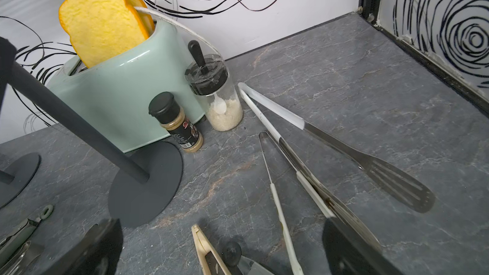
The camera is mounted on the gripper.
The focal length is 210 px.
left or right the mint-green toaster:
left
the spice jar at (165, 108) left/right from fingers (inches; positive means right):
-3
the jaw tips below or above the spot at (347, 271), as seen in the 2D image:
above
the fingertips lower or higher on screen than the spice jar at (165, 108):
lower
